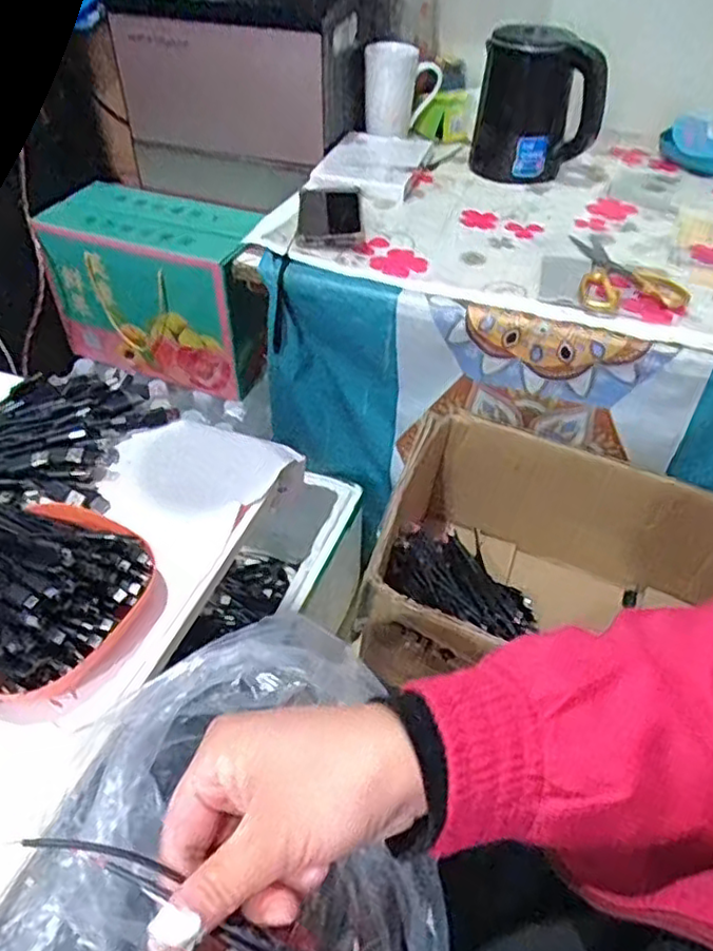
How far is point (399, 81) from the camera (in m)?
1.000
